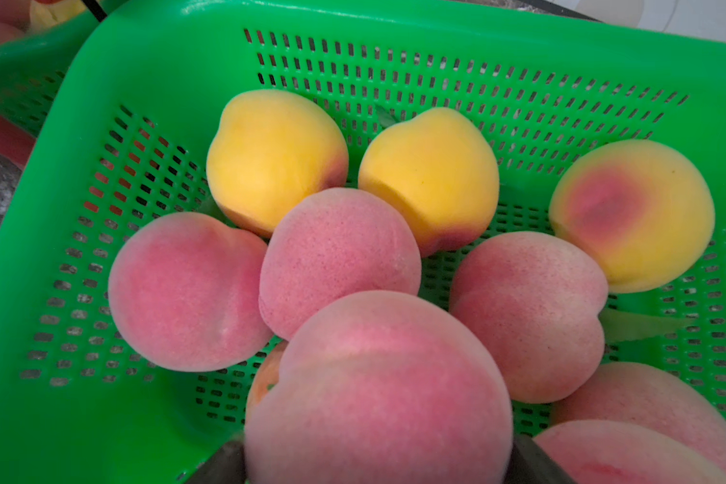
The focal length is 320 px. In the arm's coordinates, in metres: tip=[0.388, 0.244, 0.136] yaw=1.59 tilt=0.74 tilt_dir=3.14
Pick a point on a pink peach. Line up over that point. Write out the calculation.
Pink peach: pixel (377, 409)
Going straight down, the gripper lands at: (379, 454)
Gap right in the image ≈ -0.002 m
Gap up in the image ≈ 0.014 m
Image right, in the arm's axes = (cos(yaw), sin(yaw)) = (cos(1.59), sin(1.59)) = (-0.019, 1.000)
Image up, in the arm's axes = (-sin(yaw), cos(yaw)) = (-1.000, -0.019)
Move = gap right × image right + gap up × image up = -0.002 × (-0.019, 1.000) + 0.014 × (-1.000, -0.019) = (-0.014, -0.002) m
Goal = tip + move = (0.388, 0.244) + (-0.014, -0.002) = (0.374, 0.242) m
Distance to move = √((-0.014)² + (-0.002)²) = 0.014 m
Lined up before the move (within 0.02 m)? 0.014 < 0.02, so yes
